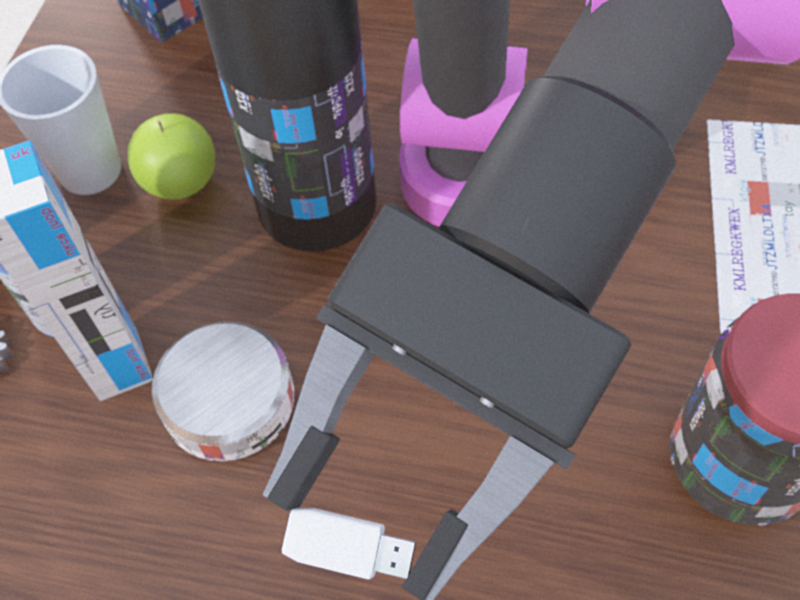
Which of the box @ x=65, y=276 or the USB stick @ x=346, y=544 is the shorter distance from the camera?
the USB stick
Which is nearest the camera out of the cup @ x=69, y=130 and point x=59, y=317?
point x=59, y=317
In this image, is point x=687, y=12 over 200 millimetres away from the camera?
yes
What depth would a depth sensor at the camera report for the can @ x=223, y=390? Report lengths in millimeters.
about 591 millimetres
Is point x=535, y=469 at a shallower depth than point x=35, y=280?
yes
